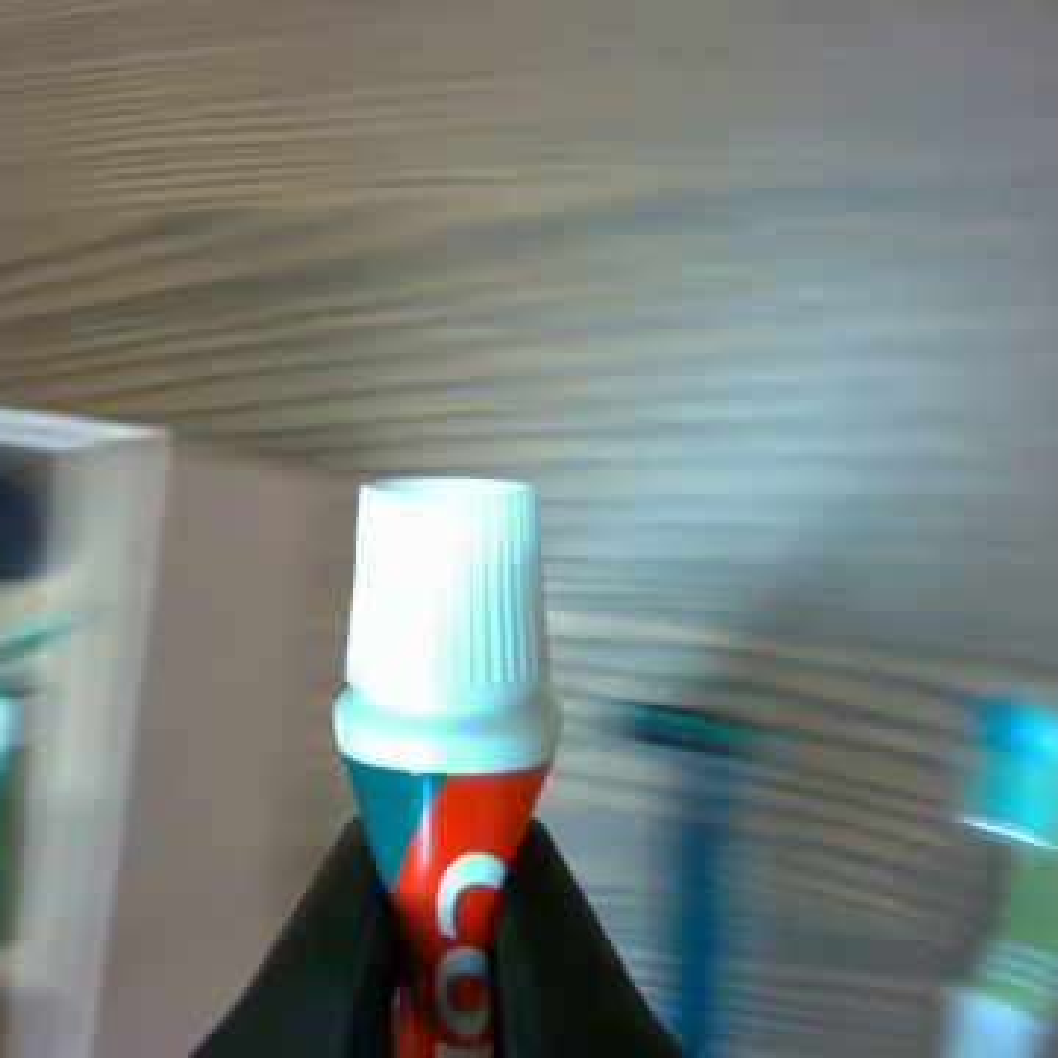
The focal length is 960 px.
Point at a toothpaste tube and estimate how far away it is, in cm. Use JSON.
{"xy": [451, 721], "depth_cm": 8.1}
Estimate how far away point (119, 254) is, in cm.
32.2
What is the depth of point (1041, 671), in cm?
22.6
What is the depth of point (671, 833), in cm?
25.3
